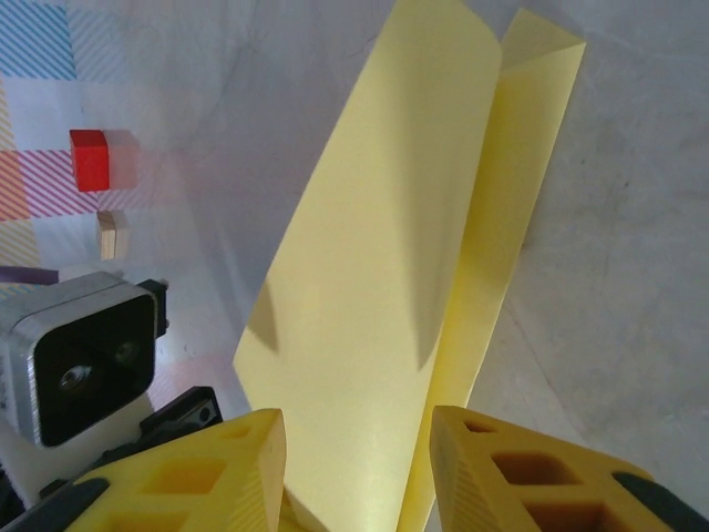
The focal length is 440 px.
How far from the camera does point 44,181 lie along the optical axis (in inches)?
22.40

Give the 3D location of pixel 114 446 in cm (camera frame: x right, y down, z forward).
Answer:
(-9.2, 7.0, 16.8)

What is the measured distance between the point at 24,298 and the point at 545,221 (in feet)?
0.488

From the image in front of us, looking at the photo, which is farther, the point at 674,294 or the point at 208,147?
the point at 208,147

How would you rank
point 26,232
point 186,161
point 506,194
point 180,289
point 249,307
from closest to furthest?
1. point 506,194
2. point 249,307
3. point 186,161
4. point 180,289
5. point 26,232

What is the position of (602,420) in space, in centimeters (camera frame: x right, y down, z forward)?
(5.2, 3.1, 8.9)

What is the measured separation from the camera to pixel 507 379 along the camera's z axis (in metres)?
0.105

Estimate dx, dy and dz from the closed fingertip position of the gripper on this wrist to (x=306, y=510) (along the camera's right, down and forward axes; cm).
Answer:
(-1.3, 3.2, 2.7)

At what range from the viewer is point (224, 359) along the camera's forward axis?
27.0 centimetres

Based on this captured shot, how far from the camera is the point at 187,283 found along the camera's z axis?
0.305m

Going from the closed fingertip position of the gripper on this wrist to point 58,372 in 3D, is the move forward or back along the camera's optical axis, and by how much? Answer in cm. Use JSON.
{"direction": "forward", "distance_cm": 3.4}

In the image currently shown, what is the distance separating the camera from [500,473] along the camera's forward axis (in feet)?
0.212

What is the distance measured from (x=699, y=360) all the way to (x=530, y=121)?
0.175ft

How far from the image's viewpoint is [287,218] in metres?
0.176

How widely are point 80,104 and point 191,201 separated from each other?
1.451 feet

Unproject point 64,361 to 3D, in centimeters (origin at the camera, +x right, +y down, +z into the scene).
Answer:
(-8.4, 2.8, 12.7)

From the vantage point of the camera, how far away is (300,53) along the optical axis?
0.149 metres

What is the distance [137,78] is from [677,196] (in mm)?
342

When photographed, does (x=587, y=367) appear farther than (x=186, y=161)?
No

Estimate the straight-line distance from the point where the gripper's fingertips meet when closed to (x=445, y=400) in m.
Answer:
0.035

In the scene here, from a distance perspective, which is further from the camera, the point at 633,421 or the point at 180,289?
the point at 180,289

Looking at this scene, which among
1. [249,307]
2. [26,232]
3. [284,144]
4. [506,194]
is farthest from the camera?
[26,232]

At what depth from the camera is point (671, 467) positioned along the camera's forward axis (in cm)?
8.0

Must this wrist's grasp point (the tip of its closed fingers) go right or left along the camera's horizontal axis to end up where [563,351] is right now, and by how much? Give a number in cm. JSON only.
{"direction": "right", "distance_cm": 4.4}

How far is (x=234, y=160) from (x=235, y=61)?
0.043 metres

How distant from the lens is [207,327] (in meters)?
0.285
